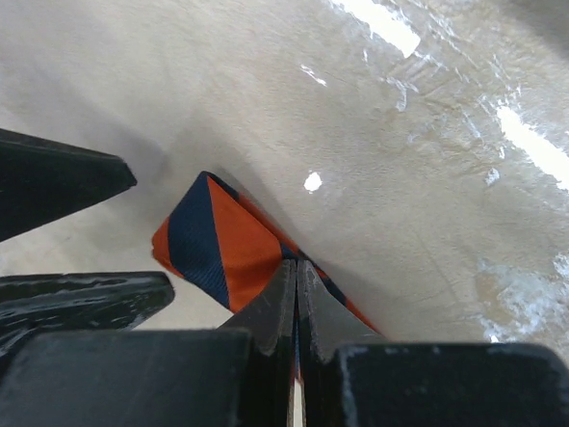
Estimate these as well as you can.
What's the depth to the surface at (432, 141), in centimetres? Maybe 13.1 cm.
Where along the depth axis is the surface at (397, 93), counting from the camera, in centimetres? Close to 13.2 cm.
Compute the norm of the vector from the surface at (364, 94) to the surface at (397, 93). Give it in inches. Around 0.5 in.
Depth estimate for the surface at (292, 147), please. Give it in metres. I'd say 0.151 m.
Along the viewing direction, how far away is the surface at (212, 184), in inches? 6.3 in or so.
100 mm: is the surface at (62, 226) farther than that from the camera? Yes
